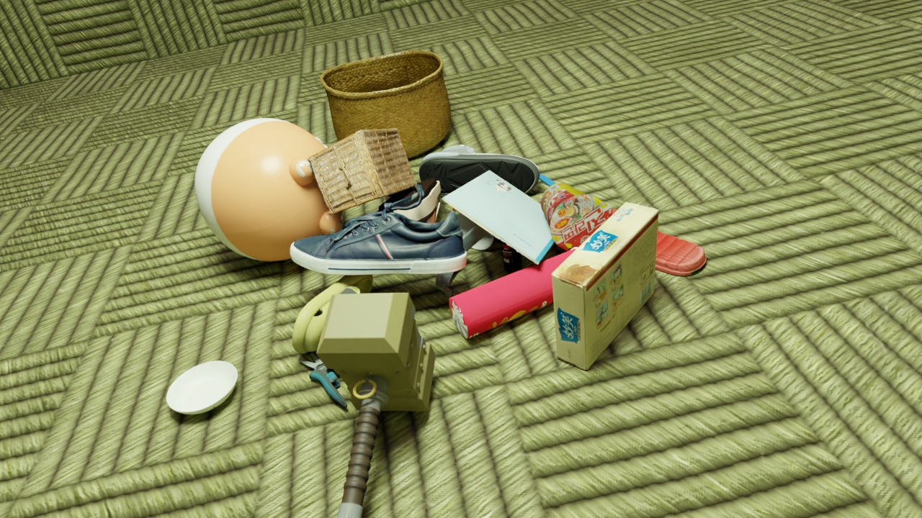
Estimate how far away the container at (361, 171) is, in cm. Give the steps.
Edge pixels: (317, 182), (405, 151)
Actual span parallel to the image plane ≈ 16.4 cm
Apparent span = √((405 - 317)² + (182 - 151)²) = 93 px
Focal length ≈ 660 px
Depth = focal length × actual span / apparent span = 660 × 16.4 / 93 = 116.4 cm
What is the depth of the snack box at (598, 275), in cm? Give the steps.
Edge pixels: (658, 218), (556, 336)
Actual span parallel to the image plane ≈ 22.2 cm
Apparent span = √((658 - 556)² + (336 - 218)²) = 156 px
Depth = focal length × actual span / apparent span = 660 × 22.2 / 156 = 93.9 cm
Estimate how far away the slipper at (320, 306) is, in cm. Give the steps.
Edge pixels: (368, 275), (297, 353)
Actual span parallel to the image plane ≈ 16.7 cm
Apparent span = √((368 - 297)² + (353 - 275)²) = 105 px
Depth = focal length × actual span / apparent span = 660 × 16.7 / 105 = 105.0 cm
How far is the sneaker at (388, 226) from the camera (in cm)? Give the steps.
Edge pixels: (289, 250), (466, 250)
Actual span parallel to the image plane ≈ 28.3 cm
Apparent span = 466 - 289 = 177 px
Depth = focal length × actual span / apparent span = 660 × 28.3 / 177 = 105.5 cm
